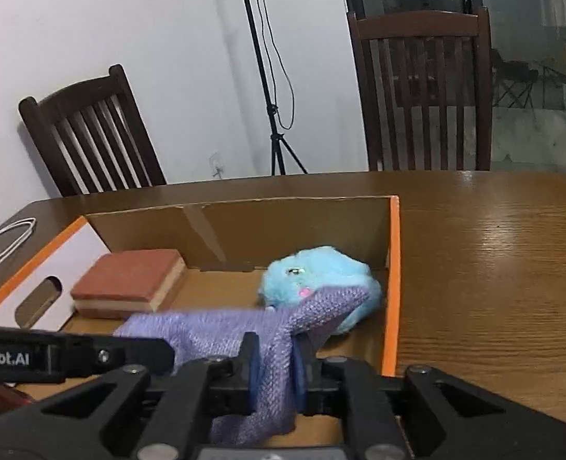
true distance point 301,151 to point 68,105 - 127.1 cm.
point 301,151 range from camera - 192.3 cm.
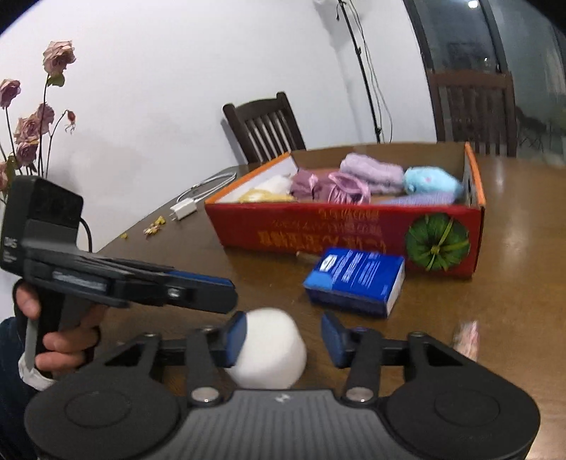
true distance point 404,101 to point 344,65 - 50.6 cm.
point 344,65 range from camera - 150.0 cm.
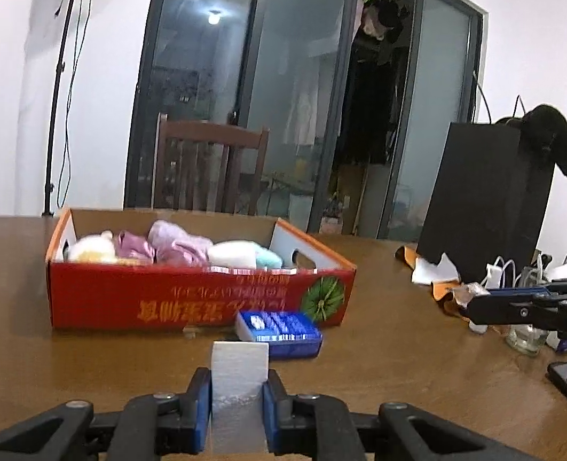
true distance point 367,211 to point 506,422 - 266.9 cm.
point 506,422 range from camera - 31.4 cm.
